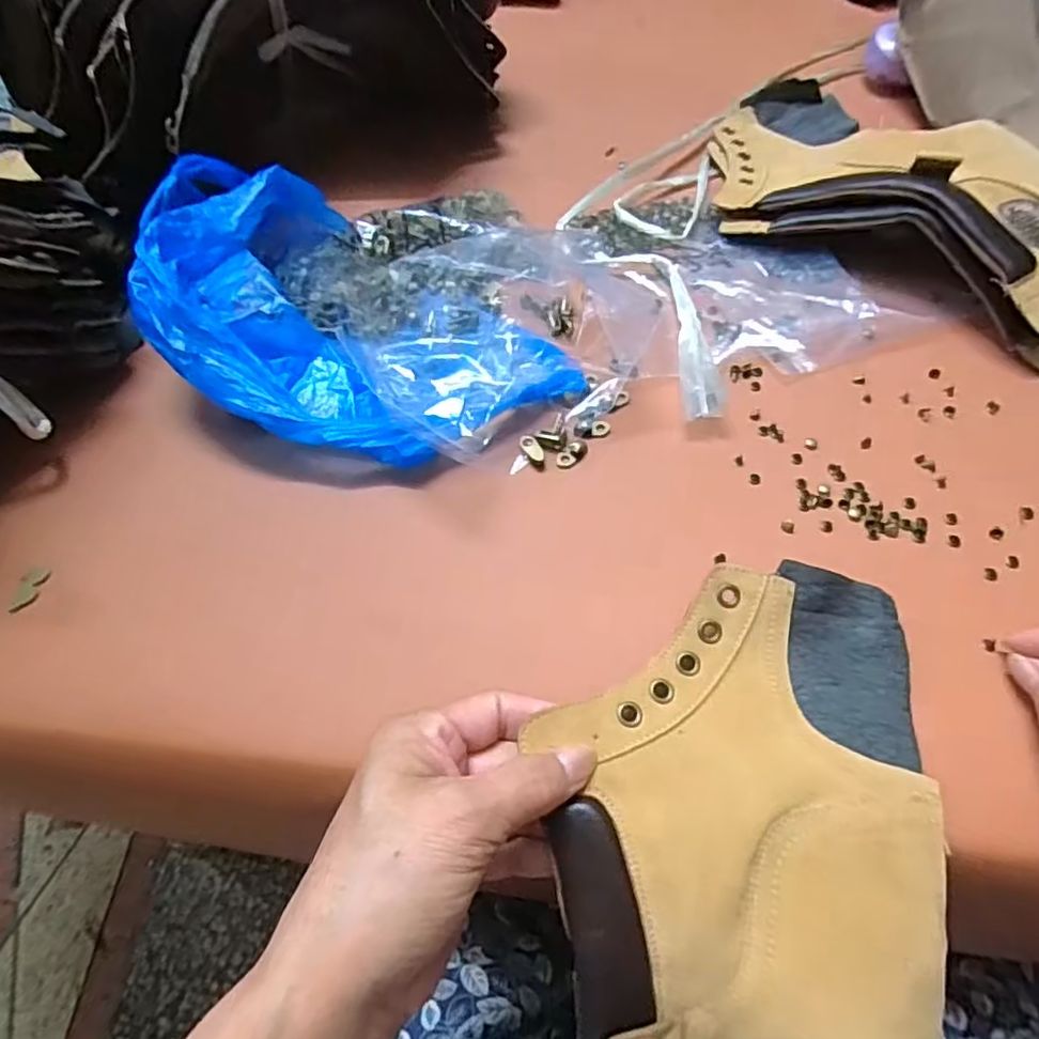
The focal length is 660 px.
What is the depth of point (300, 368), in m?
0.324
